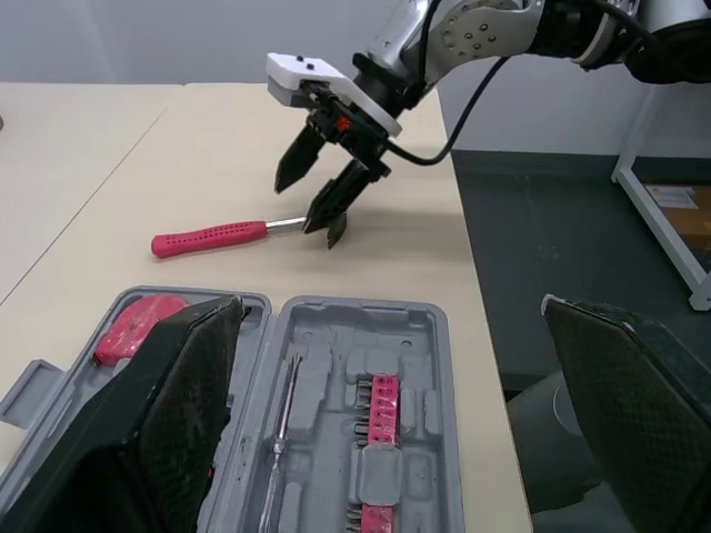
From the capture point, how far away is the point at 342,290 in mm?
360

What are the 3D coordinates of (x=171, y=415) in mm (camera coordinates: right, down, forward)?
(-27, 22, 64)

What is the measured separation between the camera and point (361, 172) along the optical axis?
1.156 ft

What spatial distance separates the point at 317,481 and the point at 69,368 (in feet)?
0.644

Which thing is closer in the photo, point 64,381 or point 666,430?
point 666,430

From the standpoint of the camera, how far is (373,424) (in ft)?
0.837

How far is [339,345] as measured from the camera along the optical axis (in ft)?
1.021

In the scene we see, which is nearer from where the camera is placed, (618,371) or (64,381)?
(618,371)

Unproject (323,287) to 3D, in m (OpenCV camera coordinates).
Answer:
(-0.027, 0.017, 0.363)

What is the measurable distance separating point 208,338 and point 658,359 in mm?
74

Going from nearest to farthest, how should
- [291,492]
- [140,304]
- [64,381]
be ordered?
[291,492] → [64,381] → [140,304]

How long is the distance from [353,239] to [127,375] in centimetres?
34.4

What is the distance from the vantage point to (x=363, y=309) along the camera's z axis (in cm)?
31.7

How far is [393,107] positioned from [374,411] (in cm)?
23.1

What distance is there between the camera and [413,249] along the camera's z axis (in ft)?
1.299

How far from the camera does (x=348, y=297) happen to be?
1.164ft

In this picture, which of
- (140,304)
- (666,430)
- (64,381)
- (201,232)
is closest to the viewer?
(666,430)

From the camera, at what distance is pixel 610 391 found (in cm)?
7.6

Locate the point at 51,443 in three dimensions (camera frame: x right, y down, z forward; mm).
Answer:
(-177, 103, 252)

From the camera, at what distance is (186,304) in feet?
1.040

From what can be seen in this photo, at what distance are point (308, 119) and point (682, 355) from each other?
328 mm

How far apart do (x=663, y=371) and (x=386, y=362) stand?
22.6 centimetres

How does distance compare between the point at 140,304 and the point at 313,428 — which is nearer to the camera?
the point at 313,428
